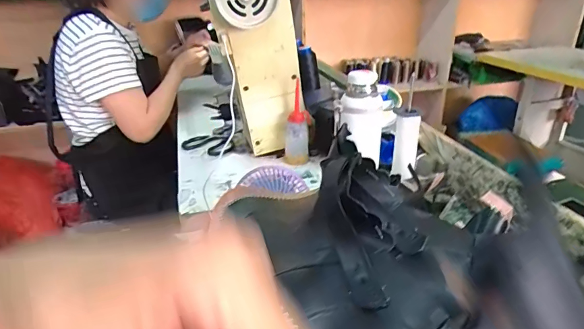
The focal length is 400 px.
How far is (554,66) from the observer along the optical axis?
6.384ft

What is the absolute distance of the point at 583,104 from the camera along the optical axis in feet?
6.669

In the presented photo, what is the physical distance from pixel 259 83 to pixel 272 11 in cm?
15.2

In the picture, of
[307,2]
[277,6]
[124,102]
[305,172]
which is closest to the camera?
[277,6]

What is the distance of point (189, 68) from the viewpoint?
1137 millimetres

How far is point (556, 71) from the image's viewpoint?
1960 millimetres

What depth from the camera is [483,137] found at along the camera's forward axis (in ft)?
5.366

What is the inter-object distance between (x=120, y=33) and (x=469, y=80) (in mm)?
1847

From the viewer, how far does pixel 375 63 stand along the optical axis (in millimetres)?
2212

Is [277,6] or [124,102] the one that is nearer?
[277,6]

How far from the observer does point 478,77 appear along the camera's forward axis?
2126 millimetres

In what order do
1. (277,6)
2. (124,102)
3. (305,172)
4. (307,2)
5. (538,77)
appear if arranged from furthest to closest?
(538,77), (307,2), (124,102), (305,172), (277,6)

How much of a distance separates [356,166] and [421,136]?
0.469m

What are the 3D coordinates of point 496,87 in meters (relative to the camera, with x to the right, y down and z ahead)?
(1.099, -0.415, 2.161)

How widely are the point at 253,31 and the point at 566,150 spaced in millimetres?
2016

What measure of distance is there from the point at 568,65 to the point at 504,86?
11.90 inches

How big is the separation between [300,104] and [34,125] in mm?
1000

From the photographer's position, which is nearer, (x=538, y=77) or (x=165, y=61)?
(x=165, y=61)

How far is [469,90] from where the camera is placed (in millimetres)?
2177

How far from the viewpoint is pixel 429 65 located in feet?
7.033

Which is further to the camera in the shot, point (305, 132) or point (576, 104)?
point (576, 104)

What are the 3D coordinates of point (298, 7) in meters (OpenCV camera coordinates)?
(0.029, -0.717, 1.833)

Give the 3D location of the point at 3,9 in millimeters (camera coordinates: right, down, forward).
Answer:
(-810, -437, 1131)
